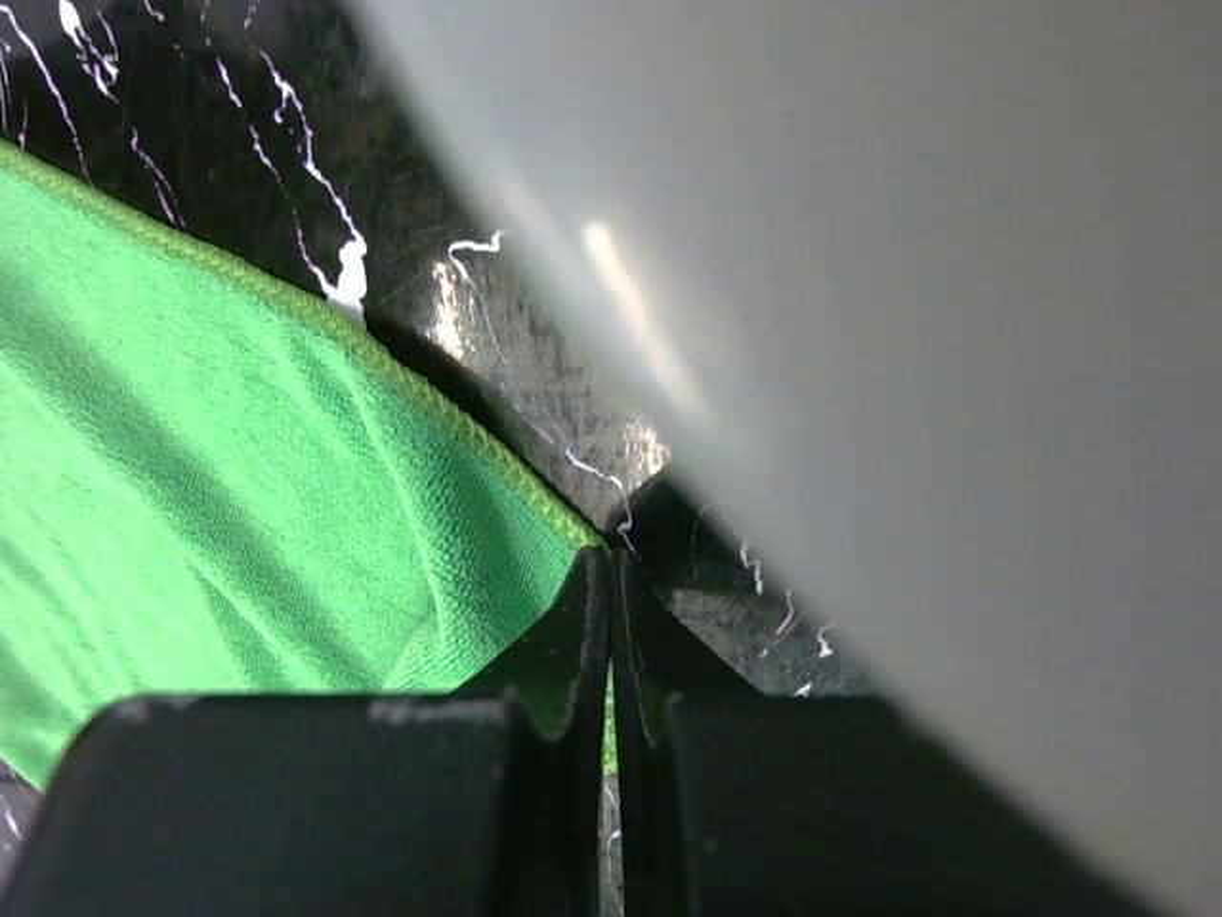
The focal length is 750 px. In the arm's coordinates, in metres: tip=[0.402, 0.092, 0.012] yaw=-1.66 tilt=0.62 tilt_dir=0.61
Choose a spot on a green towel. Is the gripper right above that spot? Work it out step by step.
Green towel: at (249, 507)
Going straight down, the gripper lands at: (614, 558)
Offset right in the image: about -0.101 m
Offset up in the image: about -0.008 m, ignoring height (the point only appears above the landing spot because of the viewpoint)
Image right, in the arm's axes = (cos(yaw), sin(yaw)) = (cos(-1.66), sin(-1.66)) = (-0.089, -0.996)
Image up, in the arm's axes = (-sin(yaw), cos(yaw)) = (0.996, -0.089)
Move = offset right * image right + offset up * image up = -0.101 * (-0.089, -0.996) + (-0.008) * (0.996, -0.089) = (0.001, 0.101) m
New position = tip + move = (0.402, 0.092) + (0.001, 0.101) = (0.403, 0.193) m
Length of the move = sqrt(0.001^2 + 0.101^2) = 0.101 m
Lined up (within 0.02 m)? 0.101 >= 0.02, so no
